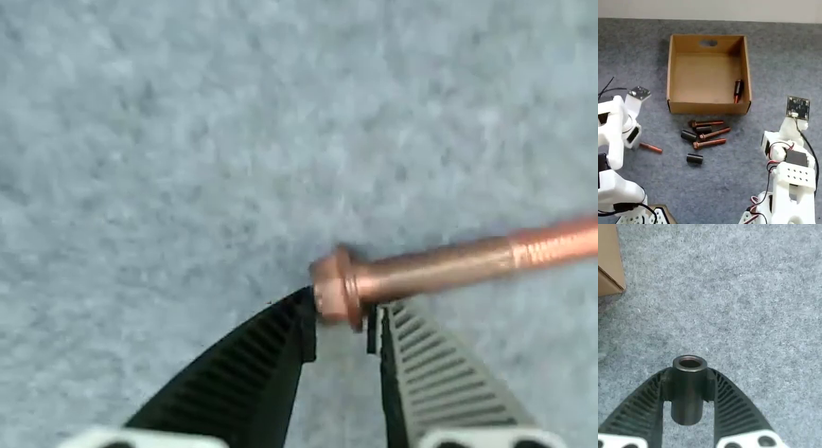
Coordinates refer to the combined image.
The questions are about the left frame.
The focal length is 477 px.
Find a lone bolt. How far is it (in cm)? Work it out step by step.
Position in the image: (467, 261)
Edge pixels: (313, 291), (584, 258)
Apparent size = sqrt((584 - 313)**2 + (291 - 258)**2) = 273 px
Real size ~ 6.7 cm
Depth = focal length * real size / apparent size = 477 * 6.7 / 273 = 11.7 cm
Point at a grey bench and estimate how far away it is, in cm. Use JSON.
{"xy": [159, 101], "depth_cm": 9.6}
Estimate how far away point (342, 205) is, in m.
0.111
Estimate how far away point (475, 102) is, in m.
0.101
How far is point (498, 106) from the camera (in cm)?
10.2
